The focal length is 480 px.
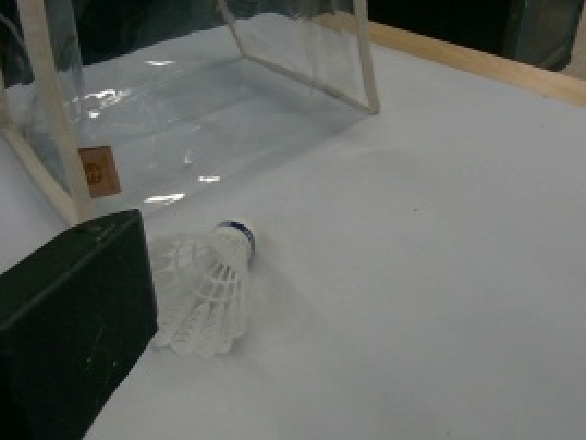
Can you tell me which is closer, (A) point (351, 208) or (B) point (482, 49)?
(A) point (351, 208)

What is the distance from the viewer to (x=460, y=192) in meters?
0.306

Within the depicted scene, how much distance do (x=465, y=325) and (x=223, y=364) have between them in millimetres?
119

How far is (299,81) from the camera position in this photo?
0.465 metres

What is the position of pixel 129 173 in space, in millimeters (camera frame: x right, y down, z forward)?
(-120, -35, 370)

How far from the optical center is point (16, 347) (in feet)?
0.197

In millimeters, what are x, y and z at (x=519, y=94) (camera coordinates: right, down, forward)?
(201, -112, 402)

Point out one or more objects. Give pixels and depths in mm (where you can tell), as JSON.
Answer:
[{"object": "small brown tag", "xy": [96, 170], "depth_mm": 296}, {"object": "clear bag", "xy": [194, 94]}]

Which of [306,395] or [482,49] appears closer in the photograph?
[306,395]

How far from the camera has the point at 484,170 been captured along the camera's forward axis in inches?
12.66

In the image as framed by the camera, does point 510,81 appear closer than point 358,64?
No

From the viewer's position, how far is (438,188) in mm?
312

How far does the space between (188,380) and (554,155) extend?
28.6cm

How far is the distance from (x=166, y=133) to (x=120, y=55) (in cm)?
19.7

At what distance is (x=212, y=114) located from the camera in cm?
43.1

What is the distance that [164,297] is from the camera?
0.873 ft

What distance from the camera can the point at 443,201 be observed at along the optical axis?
0.990ft

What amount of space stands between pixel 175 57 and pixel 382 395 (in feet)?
1.532
